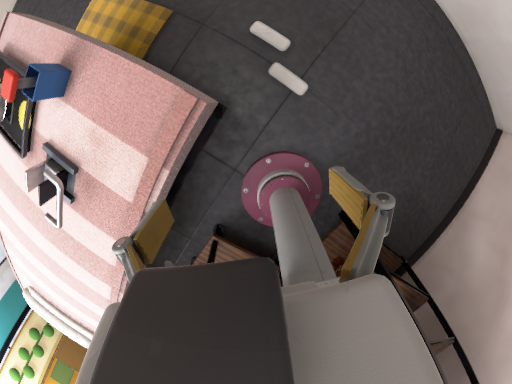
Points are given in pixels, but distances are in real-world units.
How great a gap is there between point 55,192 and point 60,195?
9.7 cm

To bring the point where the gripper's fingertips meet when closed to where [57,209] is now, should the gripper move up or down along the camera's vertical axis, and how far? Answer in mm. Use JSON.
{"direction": "down", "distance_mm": 33}

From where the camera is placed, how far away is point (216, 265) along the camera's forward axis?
0.036 m

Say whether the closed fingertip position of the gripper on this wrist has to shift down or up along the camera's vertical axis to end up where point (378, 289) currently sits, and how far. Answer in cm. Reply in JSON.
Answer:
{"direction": "down", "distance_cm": 2.3}

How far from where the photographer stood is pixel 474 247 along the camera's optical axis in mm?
966

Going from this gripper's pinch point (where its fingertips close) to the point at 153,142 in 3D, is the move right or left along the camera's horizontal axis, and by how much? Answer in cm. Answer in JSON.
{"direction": "left", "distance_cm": 17.4}

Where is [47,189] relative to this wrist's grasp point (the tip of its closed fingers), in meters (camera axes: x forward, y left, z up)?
(0.099, 0.440, 0.008)

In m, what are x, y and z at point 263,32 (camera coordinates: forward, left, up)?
(0.784, -0.037, 0.782)

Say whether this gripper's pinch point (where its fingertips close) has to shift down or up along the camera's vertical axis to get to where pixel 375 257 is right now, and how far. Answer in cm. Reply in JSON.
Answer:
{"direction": "down", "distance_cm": 2.7}

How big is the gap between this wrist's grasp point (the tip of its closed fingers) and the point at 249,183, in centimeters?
96.6

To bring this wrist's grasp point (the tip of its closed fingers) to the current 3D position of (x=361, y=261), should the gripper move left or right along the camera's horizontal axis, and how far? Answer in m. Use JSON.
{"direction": "right", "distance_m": 0.052}

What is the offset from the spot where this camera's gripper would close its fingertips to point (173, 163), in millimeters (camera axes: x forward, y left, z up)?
(169, 140, 54)

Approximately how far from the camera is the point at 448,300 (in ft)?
3.194

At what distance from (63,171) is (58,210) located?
99 millimetres

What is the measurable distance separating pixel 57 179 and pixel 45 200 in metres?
0.102

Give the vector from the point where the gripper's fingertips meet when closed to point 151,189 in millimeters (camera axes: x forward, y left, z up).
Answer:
(176, 189, 8)

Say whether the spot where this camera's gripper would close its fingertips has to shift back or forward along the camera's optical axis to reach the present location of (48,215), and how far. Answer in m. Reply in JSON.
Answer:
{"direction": "forward", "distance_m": 0.114}

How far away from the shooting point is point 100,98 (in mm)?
277

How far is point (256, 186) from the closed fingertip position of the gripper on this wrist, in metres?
0.974

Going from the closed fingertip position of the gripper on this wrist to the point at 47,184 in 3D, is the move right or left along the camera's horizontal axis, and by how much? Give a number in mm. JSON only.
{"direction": "left", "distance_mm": 432}
